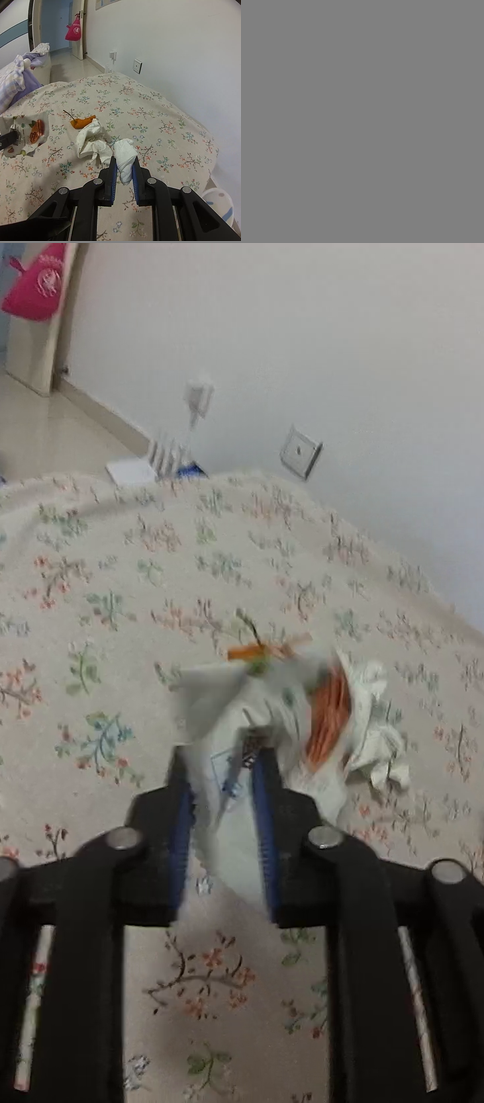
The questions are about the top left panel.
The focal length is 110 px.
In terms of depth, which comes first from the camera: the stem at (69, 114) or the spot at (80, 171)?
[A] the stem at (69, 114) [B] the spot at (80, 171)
B
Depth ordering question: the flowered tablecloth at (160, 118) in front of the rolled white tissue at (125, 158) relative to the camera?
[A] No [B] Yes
A
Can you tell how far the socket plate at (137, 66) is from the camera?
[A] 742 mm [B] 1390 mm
A
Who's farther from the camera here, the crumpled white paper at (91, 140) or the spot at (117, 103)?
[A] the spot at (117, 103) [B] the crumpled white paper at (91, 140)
A
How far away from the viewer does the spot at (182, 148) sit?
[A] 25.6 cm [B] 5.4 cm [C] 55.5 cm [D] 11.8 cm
A
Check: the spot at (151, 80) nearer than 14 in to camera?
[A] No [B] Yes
A
